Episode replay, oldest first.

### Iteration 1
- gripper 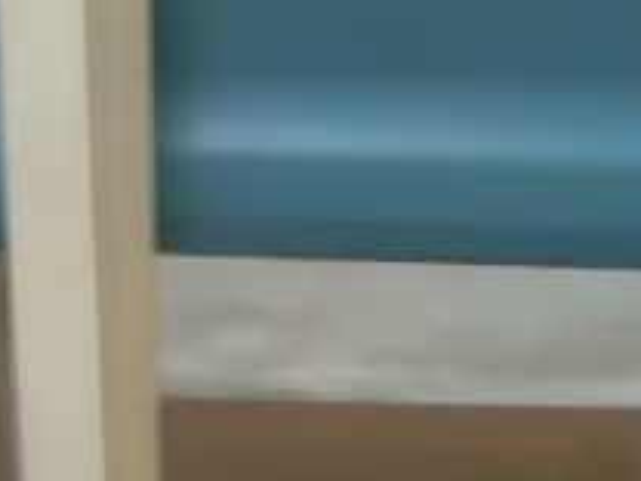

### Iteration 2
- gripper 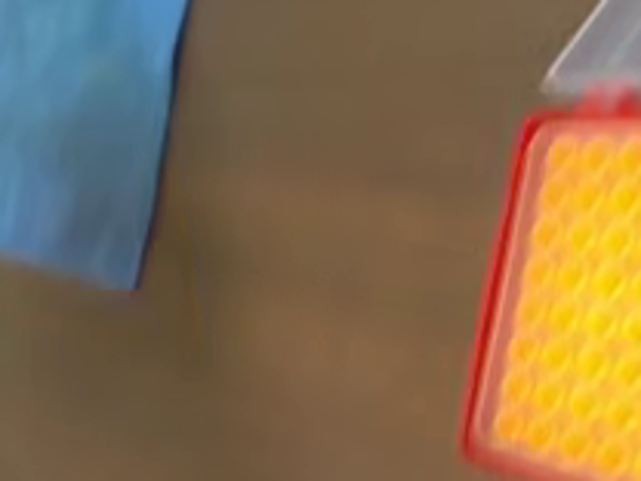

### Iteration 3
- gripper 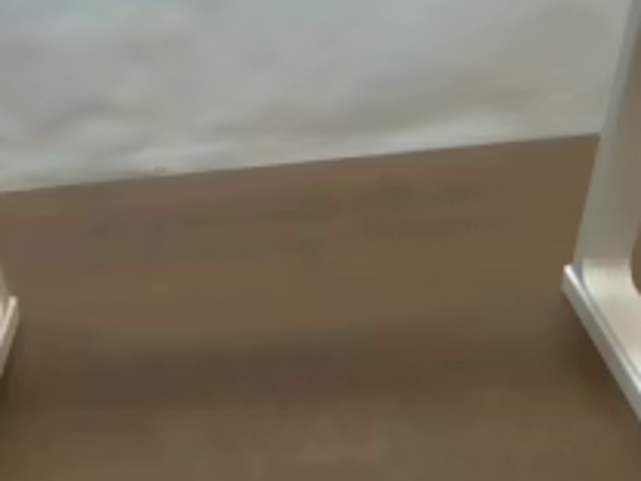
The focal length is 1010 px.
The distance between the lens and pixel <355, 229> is 56 cm.
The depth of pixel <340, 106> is 64 cm.
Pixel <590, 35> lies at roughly 66 cm from the camera.
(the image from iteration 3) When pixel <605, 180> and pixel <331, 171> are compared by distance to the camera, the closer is pixel <605, 180>.
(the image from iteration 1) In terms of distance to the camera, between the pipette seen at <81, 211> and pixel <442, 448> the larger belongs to pixel <442, 448>.
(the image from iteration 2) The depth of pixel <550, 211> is 25 cm.
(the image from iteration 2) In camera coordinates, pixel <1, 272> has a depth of 61 cm.
